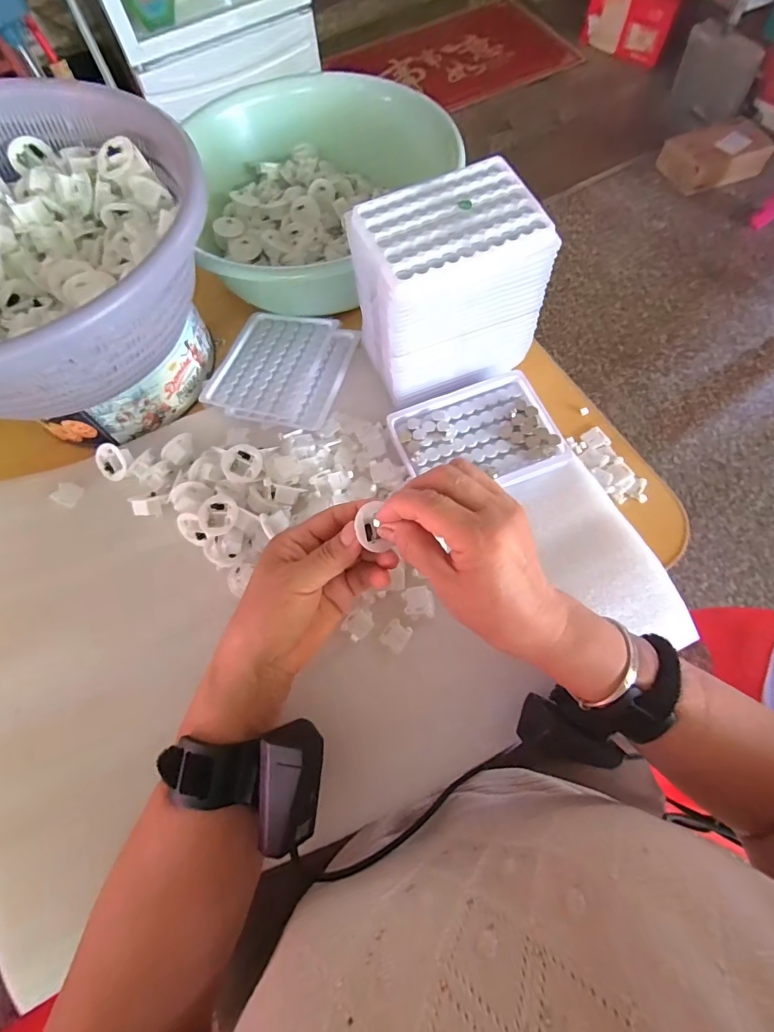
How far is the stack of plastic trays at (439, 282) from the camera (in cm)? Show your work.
Edges: (361, 314), (561, 242)
Real size: about 17.5 cm
Size in pixels = sqrt((561 - 361)^2 + (314 - 242)^2) = 213 px
Focal length: about 460 px
Depth = focal length * real size / size in pixels = 460 * 17.5 / 213 = 37.8 cm
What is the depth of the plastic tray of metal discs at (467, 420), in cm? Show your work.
Edges: (404, 466), (548, 415)
Real size: about 13.1 cm
Size in pixels = sqrt((548 - 404)^2 + (466 - 415)^2) = 153 px
Depth = focal length * real size / size in pixels = 460 * 13.1 / 153 = 39.4 cm
